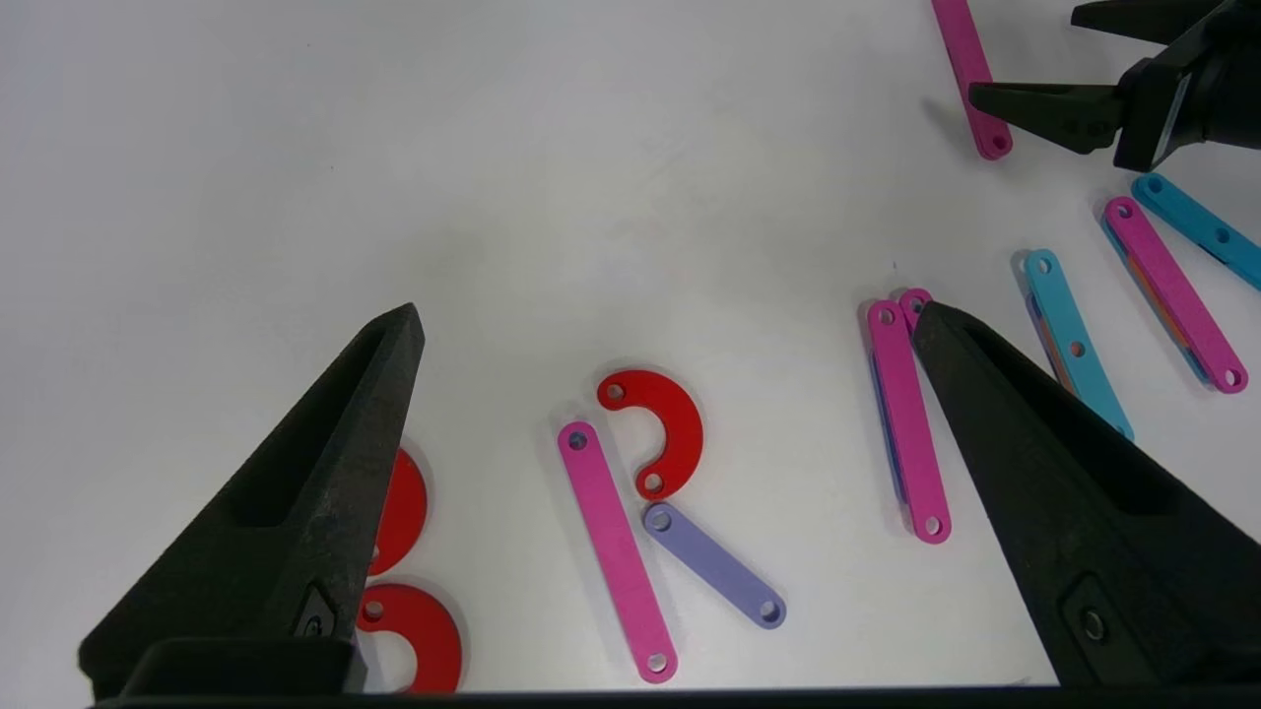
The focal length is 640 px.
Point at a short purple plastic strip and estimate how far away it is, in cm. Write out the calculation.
Pixel: (667, 525)
Edges: (647, 509), (782, 621)
Apparent size = √((782 - 647)² + (621 - 509)²) = 175 px
Physical size ≈ 9.0 cm
Depth = focal length · physical size / apparent size = 640 · 9.0 / 175 = 32.9 cm
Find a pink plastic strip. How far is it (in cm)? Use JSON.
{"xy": [645, 631], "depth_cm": 30.6}
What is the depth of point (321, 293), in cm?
32.9
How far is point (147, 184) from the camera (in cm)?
33.3
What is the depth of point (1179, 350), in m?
0.369
